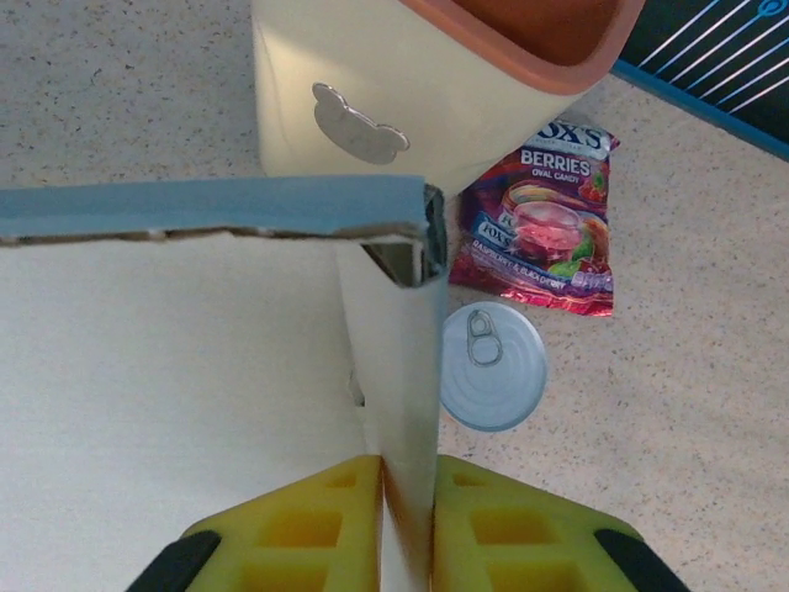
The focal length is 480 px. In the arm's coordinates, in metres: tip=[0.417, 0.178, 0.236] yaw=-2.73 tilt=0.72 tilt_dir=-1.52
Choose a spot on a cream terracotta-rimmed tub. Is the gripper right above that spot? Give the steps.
Cream terracotta-rimmed tub: pixel (370, 74)
Where the gripper would land: (403, 480)
Gap right in the image ≈ 0.007 m (measured parallel to the ground, though from here the point appears left of the landing spot)
Gap up in the image ≈ 0.132 m
Image right, in the arm's axes = (cos(yaw), sin(yaw)) = (cos(-2.73), sin(-2.73)) = (-0.916, -0.400)
Image up, in the arm's axes = (-sin(yaw), cos(yaw)) = (0.400, -0.916)
Move = gap right · image right + gap up · image up = 0.007 · (-0.916, -0.400) + 0.132 · (0.400, -0.916) = (0.046, -0.124) m
Goal = tip + move = (0.417, 0.178) + (0.046, -0.124) = (0.463, 0.054) m
Length of the move = √(0.046² + (-0.124)²) = 0.132 m
Lined up (within 0.02 m)? 0.132 ≥ 0.02, so no
